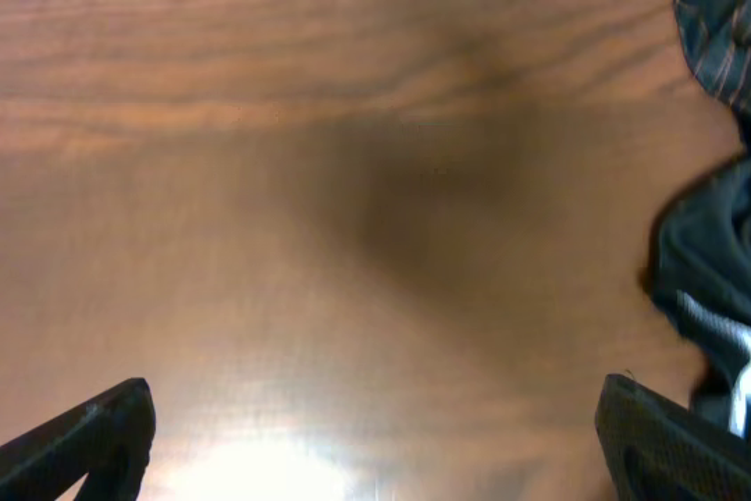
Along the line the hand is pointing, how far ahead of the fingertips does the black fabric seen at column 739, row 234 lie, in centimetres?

13.6 cm

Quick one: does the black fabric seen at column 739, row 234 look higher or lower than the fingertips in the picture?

higher

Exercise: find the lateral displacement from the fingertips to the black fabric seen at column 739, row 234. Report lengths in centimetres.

right 18.3 cm

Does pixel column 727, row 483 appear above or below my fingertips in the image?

below

